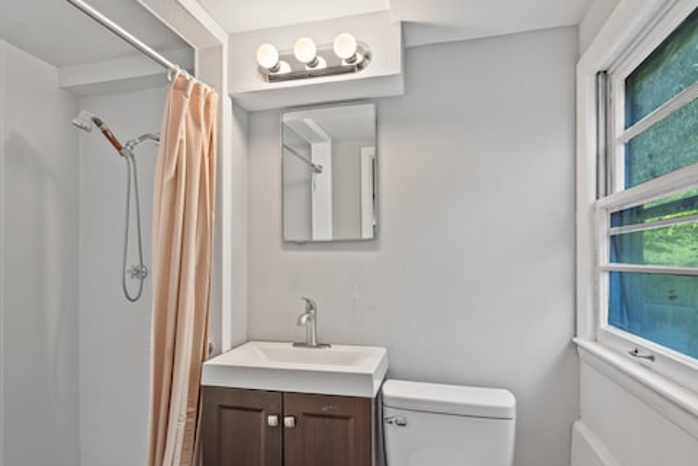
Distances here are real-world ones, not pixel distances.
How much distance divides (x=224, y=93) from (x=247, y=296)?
95cm

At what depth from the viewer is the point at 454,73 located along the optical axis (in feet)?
6.69

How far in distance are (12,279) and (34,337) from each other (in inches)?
12.0

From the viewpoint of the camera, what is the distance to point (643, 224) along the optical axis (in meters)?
1.46

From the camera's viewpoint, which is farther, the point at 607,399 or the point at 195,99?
the point at 195,99

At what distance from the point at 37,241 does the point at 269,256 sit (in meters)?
1.13

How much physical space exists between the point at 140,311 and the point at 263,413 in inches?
39.9

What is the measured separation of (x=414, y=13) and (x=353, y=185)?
2.38ft

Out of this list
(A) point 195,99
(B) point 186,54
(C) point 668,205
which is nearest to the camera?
(C) point 668,205

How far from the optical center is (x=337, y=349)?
1.98 m

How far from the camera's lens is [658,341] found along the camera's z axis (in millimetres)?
1351

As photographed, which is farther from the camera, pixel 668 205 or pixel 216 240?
pixel 216 240

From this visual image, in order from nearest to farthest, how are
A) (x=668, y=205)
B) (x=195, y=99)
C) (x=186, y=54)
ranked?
1. (x=668, y=205)
2. (x=195, y=99)
3. (x=186, y=54)

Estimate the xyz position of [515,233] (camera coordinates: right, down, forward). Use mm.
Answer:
(688, 5, 1936)

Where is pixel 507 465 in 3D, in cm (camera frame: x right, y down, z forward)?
(55, 82, 158)

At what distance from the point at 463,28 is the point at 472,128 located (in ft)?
1.31

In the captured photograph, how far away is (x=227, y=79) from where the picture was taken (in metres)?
2.03

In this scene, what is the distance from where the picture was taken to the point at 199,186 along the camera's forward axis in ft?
5.99

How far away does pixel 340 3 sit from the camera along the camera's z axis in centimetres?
185

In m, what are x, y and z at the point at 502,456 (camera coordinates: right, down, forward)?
(0.53, 0.79, 1.58)

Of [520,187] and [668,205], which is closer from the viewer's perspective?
[668,205]

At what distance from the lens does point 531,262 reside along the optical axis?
1.91 metres

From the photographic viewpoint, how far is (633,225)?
154cm
